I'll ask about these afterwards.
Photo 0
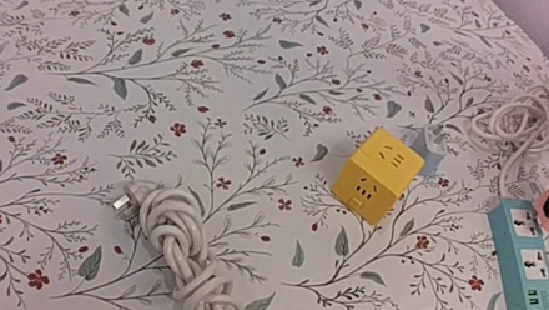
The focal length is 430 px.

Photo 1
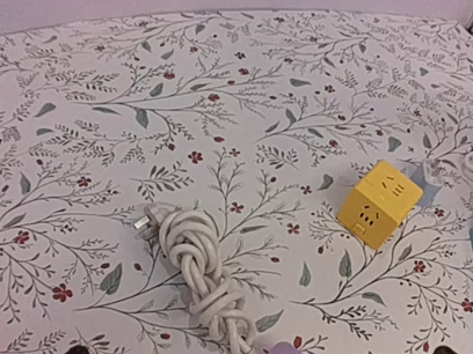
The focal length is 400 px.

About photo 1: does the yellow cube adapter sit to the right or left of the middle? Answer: right
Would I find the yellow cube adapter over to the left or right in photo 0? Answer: right
